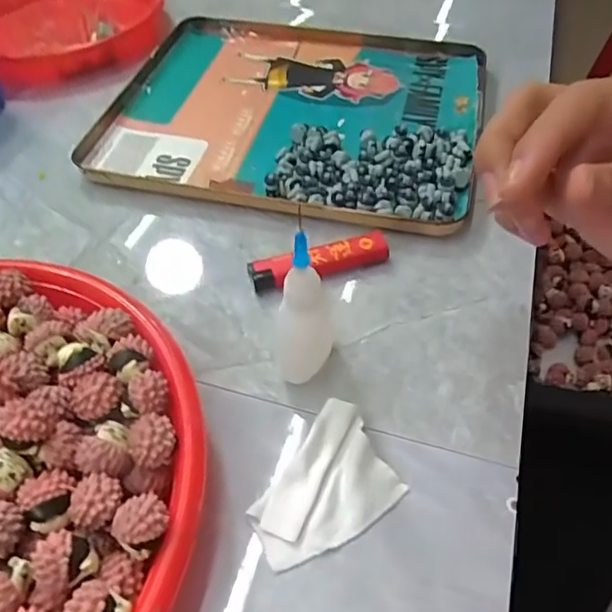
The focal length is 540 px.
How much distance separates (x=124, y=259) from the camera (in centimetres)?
31.4

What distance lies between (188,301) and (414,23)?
58.1 cm

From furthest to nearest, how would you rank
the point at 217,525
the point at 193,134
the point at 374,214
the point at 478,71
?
the point at 478,71, the point at 193,134, the point at 374,214, the point at 217,525

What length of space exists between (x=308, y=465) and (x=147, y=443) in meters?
0.068

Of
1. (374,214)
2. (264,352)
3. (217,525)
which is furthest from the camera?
(374,214)

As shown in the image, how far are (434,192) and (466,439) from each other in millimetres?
152

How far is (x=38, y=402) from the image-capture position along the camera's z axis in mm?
219

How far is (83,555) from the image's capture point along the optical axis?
18.7cm

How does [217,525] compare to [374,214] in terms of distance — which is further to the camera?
[374,214]

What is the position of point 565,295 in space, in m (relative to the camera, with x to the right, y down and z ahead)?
(0.280, -0.011, 0.581)

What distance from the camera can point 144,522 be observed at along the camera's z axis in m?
0.185

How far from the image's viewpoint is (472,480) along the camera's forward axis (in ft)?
0.754

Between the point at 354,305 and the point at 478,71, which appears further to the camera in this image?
the point at 478,71

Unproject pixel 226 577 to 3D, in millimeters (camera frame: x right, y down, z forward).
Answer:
(-31, 107, 211)

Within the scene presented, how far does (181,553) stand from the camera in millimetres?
189

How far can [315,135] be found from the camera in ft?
1.167

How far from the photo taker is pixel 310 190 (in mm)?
329

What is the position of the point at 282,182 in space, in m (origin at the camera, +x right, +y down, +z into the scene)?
(-0.015, -0.077, 0.333)

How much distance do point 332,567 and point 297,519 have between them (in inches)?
0.89

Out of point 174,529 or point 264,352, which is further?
point 264,352

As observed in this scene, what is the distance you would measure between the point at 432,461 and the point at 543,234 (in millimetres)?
107

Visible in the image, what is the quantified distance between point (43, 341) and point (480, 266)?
0.742ft

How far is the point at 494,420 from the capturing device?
24.5cm
